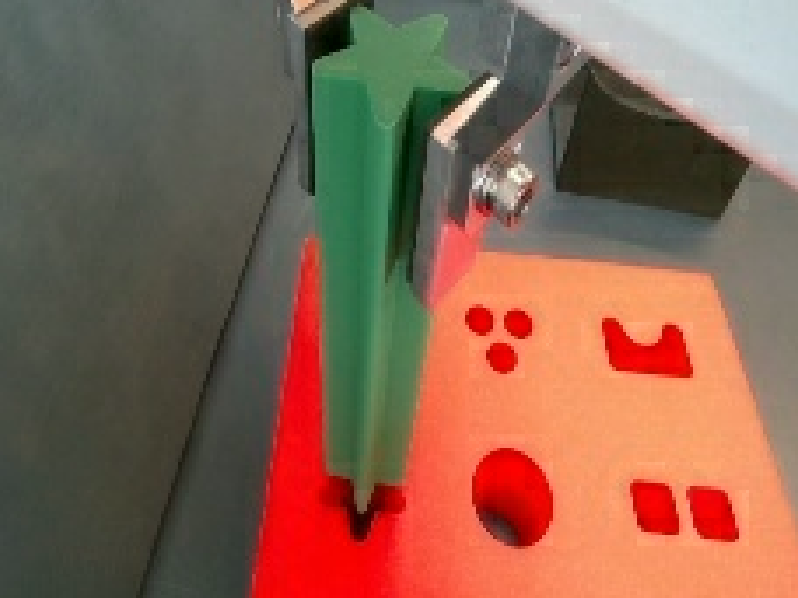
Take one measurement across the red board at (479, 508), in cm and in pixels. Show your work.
True span ~ 22.6 cm
Edge pixels: (267, 508), (785, 508)
Apparent span = 785 - 267 = 518 px
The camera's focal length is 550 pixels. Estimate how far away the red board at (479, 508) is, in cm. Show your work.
Distance from the camera = focal length * true span / apparent span = 550 * 22.6 / 518 = 24.0 cm
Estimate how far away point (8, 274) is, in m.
0.25
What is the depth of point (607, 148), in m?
0.38
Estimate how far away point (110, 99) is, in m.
0.31
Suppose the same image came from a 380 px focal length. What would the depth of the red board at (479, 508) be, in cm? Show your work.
Distance from the camera = focal length * true span / apparent span = 380 * 22.6 / 518 = 16.6 cm
